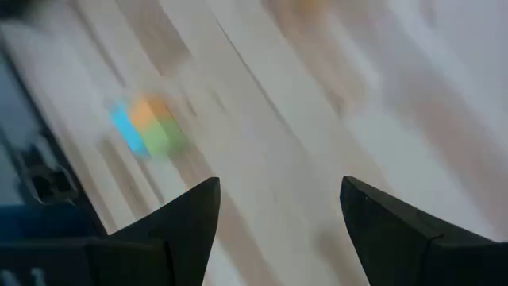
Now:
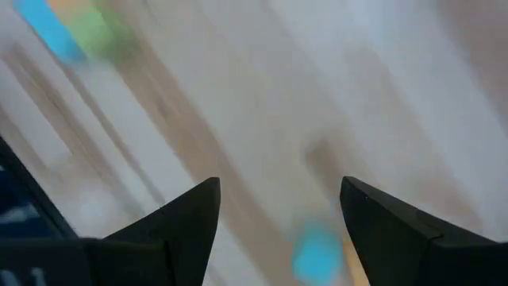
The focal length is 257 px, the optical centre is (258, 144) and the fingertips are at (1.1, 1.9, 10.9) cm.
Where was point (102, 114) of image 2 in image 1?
[161, 194]
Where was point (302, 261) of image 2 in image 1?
out of view
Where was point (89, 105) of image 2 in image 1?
[152, 188]
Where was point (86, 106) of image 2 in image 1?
[150, 188]
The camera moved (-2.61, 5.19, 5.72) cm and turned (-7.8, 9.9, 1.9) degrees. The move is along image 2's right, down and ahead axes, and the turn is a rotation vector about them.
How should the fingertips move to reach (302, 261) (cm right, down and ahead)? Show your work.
Same point in image 1: out of view, so can't triangulate
Depth by eye ~ 19.3 cm
Right of the camera = (x - centre x) * depth / focal length = (302 - 258) * 19.3 / 257 = 3.3 cm
Down from the camera = (y - centre y) * depth / focal length = (261 - 144) * 19.3 / 257 = 8.8 cm
Offset = (right, down, depth) - fingertips = (3.3, 8.8, 19.3) - (1.1, 1.9, 10.9) = (2.2, 6.9, 8.4) cm
Would closing now pinch that exact spot? no
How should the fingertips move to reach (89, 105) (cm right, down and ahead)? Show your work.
Same point in image 1: (152, 188)
Lens distortion: small
With the camera's turn undone = (152, 188) rotated by (7.8, -9.9, -1.9) degrees = (99, 159)
Disparity in y = 159 - 105 = 54 px
Pixels from centre = 159 - 144 = 15 px
Depth = (focal length * move down - pixels from centre * move ahead) / disparity = (257 * 5.19 - 15 * 5.72) / 54 = (1333.83 - 85.8) / 54 = 1248.03 / 54 = 23.1 cm
Right of the camera ~ -15.4 cm
Down from the camera ~ -3.5 cm
Offset = (right, down, depth) - fingertips = (-15.4, -3.5, 23.1) - (1.1, 1.9, 10.9) = (-16.5, -5.4, 12.2) cm
Would closing now pinch that exact spot? no
